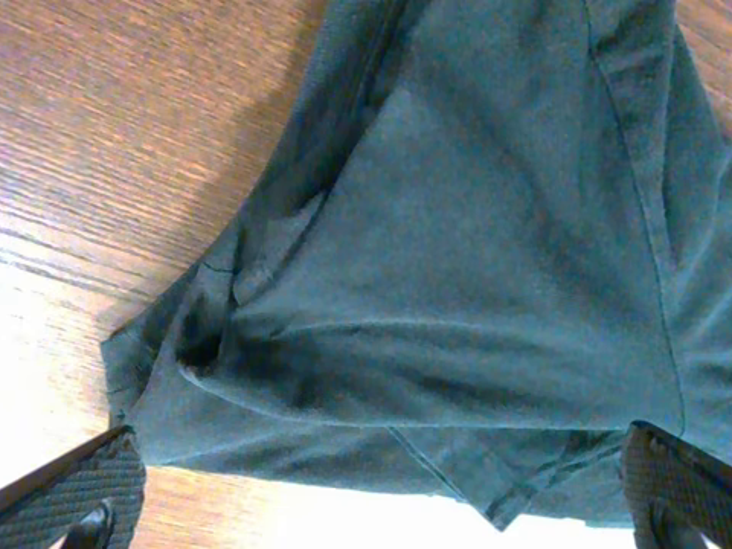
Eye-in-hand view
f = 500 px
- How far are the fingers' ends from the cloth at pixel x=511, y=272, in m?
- 0.121m
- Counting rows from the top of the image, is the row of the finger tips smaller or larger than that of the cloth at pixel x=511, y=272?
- larger
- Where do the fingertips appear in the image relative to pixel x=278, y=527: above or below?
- above
